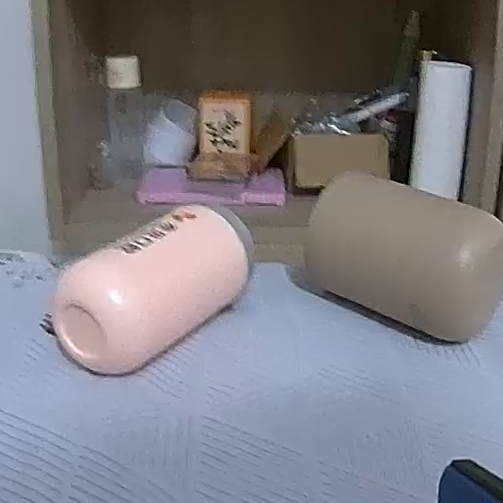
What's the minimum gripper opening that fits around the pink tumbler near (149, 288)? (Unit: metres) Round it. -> 0.06 m
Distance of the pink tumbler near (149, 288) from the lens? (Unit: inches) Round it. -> 13 in
